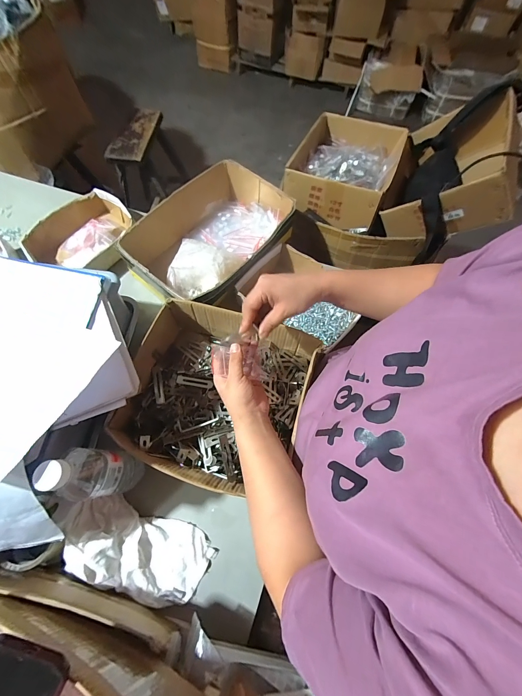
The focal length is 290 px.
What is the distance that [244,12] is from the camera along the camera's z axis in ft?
6.020

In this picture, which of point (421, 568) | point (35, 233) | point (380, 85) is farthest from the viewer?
point (380, 85)

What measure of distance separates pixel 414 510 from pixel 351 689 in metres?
0.123

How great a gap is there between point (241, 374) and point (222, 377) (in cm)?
3.5

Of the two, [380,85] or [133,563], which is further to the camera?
[380,85]

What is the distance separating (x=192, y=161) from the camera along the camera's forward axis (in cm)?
175.9

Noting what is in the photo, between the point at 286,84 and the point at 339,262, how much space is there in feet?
7.445

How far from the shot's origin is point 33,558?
1.446 ft

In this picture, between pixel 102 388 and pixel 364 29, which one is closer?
pixel 102 388

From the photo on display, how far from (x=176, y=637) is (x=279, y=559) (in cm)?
20.0

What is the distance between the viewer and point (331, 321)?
62.6cm

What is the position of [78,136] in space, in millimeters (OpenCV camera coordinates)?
(-832, -965, 1297)

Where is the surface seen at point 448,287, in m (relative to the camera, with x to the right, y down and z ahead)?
(0.171, -0.055, 0.261)

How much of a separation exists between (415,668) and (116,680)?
30.6 centimetres

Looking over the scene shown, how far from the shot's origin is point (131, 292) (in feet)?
2.189

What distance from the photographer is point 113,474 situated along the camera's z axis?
40.8cm

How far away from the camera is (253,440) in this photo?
0.388 meters

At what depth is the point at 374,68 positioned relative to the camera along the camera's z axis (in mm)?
1993

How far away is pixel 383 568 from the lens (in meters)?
0.186

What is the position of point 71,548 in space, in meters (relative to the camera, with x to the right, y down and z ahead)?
(-0.291, 0.307, 0.437)

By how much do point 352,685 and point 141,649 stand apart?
29.5 centimetres

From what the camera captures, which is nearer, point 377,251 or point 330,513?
point 330,513

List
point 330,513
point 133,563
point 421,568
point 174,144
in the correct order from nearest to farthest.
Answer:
point 421,568 < point 330,513 < point 133,563 < point 174,144
